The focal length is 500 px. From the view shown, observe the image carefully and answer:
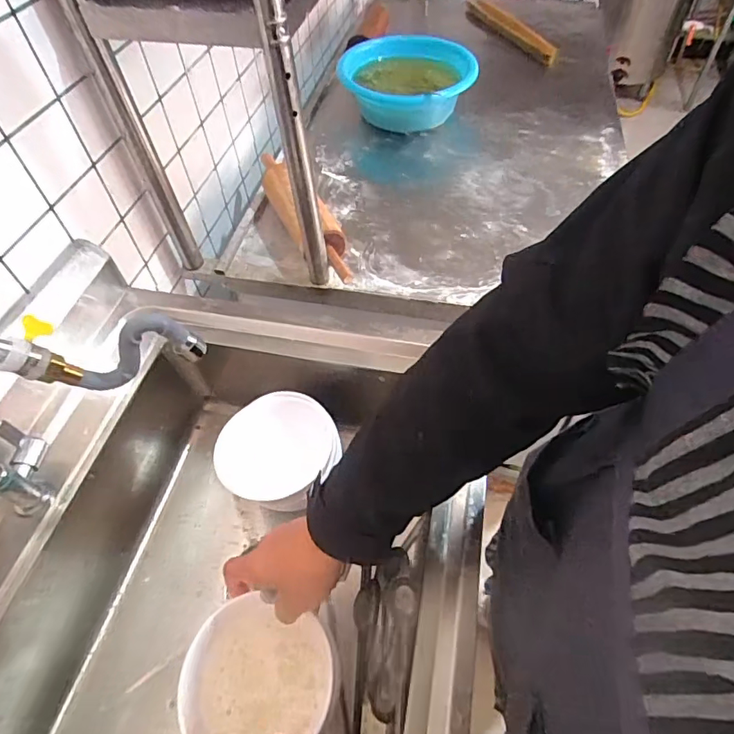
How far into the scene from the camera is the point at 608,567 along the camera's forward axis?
0.321 meters

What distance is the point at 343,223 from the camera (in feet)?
3.376

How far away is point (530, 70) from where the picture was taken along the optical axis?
147.4 cm

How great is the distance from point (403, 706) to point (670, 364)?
569mm

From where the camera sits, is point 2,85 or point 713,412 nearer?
point 713,412

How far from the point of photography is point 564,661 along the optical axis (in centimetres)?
34.4

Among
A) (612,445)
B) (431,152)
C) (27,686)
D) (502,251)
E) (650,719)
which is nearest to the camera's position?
(650,719)

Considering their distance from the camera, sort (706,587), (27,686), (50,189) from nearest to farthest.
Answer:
(706,587) < (27,686) < (50,189)

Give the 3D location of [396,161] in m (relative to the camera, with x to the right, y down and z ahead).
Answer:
(0.075, -0.511, 1.159)

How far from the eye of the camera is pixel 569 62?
1.462 meters

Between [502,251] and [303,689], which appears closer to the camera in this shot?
[303,689]

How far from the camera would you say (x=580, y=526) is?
37.2 centimetres

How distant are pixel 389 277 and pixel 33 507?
630mm

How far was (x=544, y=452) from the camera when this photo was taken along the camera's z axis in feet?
1.438

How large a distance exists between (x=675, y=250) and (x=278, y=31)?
1.749 ft

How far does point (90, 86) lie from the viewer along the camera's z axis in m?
0.659

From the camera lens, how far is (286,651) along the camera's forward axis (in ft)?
1.847

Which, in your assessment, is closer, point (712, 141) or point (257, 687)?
point (712, 141)

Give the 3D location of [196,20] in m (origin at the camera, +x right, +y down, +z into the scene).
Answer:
(-0.200, -0.413, 0.548)

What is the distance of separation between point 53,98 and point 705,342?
76.6 cm

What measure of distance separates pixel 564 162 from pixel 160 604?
1169 millimetres

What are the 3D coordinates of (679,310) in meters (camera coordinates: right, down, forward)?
(0.144, -0.028, 0.222)

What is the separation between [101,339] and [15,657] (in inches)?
15.71
